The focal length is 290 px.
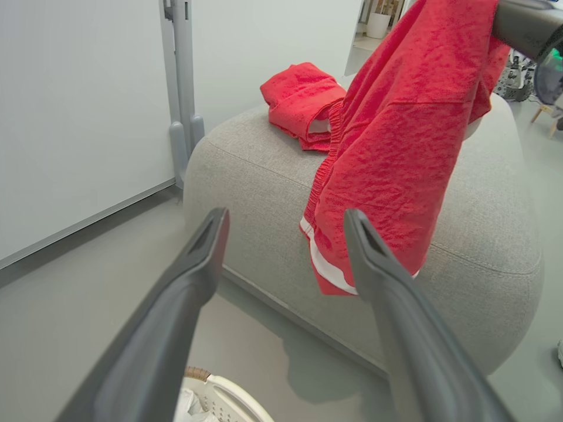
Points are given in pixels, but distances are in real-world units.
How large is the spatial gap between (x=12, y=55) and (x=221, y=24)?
1.510 ft

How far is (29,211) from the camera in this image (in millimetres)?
518

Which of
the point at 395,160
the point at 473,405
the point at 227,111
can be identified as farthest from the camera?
the point at 227,111

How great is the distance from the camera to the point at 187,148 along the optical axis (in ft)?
2.564

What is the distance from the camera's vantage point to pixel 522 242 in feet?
1.107

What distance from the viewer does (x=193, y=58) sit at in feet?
2.205

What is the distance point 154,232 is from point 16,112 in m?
0.376

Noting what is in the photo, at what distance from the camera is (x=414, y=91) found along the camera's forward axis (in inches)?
7.56

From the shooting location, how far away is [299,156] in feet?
1.371

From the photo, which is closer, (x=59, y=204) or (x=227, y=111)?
(x=59, y=204)

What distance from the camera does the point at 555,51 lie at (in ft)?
0.509

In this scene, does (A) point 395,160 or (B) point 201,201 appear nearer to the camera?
(A) point 395,160

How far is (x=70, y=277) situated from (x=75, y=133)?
302mm

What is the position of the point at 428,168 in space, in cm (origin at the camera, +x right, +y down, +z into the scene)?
(10.9, -3.2, 20.8)

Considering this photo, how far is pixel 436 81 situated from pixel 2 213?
26.69 inches

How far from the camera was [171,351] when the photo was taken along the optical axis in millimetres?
63

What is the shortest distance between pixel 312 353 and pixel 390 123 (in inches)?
18.62

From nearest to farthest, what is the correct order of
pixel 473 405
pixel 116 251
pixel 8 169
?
pixel 473 405 < pixel 8 169 < pixel 116 251

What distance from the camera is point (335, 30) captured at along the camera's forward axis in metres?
1.149

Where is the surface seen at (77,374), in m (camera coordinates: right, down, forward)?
(-0.334, 0.269, 0.455)

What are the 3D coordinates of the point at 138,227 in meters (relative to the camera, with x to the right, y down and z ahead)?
(-0.370, 0.043, 0.729)

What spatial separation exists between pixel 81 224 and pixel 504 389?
92.2 cm

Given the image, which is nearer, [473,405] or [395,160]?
[473,405]
